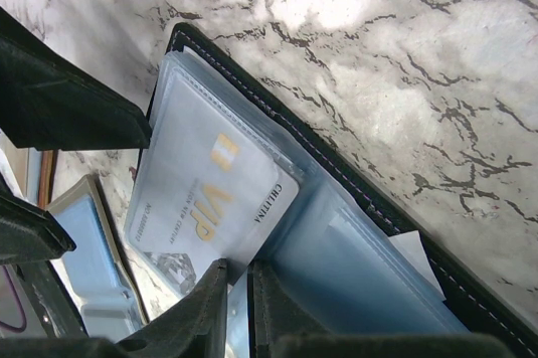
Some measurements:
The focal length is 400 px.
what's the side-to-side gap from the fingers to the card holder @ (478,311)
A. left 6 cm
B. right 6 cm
B
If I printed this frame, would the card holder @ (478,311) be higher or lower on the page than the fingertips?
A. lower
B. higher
A
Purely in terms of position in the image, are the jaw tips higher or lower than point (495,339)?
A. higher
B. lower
A
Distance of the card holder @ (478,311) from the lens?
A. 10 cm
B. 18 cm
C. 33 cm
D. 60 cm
A
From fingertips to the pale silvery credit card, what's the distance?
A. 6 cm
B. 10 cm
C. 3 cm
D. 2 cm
C
